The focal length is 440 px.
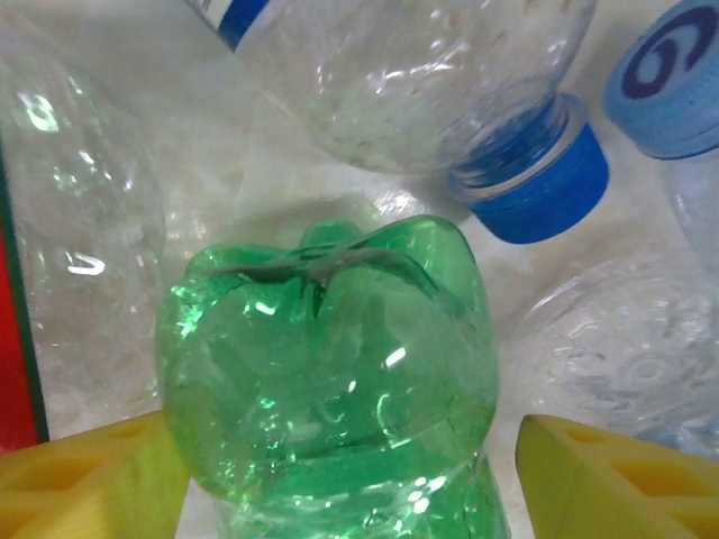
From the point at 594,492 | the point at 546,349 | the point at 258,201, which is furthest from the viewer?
the point at 546,349

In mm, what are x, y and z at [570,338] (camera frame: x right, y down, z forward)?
(67, 20, 135)

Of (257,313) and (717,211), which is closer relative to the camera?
(257,313)

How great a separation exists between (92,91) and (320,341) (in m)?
0.077

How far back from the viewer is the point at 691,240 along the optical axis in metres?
0.136

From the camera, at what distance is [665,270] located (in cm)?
13.7

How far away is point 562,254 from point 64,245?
0.427 ft

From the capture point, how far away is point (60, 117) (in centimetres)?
9.5

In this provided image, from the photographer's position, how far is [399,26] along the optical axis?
0.224ft

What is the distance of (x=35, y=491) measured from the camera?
0.204 feet

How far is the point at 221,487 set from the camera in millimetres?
74

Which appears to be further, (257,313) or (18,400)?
(18,400)

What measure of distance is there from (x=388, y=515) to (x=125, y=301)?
77 millimetres

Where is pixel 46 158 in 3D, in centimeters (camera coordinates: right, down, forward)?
(-6.7, -2.5, 9.6)

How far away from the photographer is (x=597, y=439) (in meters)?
0.077

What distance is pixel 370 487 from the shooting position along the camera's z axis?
0.232ft

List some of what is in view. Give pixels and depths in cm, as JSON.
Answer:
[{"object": "bottle", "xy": [331, 372], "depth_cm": 6.8}, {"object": "blue cap", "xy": [534, 185], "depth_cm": 8.9}]

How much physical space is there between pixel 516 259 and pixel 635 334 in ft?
0.171
